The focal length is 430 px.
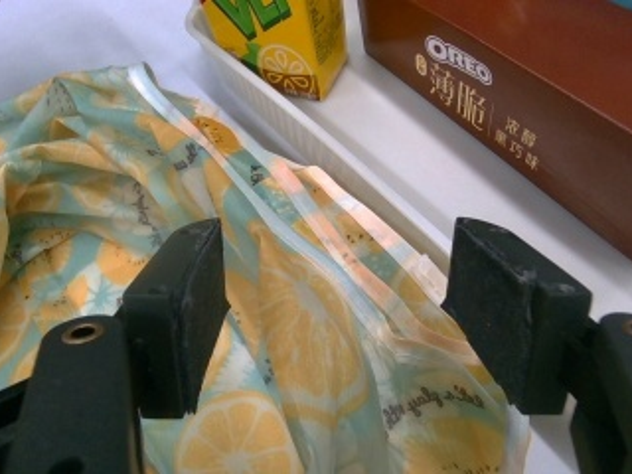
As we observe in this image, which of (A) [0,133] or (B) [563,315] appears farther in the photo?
(A) [0,133]

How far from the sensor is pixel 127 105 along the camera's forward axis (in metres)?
0.194

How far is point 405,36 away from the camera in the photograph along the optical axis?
212 mm

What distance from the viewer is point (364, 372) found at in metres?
0.107

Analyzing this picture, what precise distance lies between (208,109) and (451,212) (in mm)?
144

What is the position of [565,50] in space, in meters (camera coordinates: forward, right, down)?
(0.160, 0.093, -0.070)

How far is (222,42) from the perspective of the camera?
0.246 m

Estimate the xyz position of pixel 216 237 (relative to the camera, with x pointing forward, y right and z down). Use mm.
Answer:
(93, -22, 0)

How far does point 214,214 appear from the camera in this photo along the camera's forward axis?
0.472ft

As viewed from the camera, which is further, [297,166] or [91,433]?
[297,166]

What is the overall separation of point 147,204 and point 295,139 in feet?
0.271

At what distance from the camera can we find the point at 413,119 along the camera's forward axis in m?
0.229

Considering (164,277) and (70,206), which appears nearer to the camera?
(164,277)

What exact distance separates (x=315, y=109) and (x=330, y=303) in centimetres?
16.2

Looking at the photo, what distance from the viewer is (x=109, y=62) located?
31.6 centimetres

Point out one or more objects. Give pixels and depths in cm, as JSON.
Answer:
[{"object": "lemon-print bag", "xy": [44, 226], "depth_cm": 22.7}, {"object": "brown Oreo box", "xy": [569, 109], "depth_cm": 15.3}]

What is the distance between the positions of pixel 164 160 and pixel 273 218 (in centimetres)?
8.1

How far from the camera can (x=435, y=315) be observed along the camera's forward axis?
0.418 feet
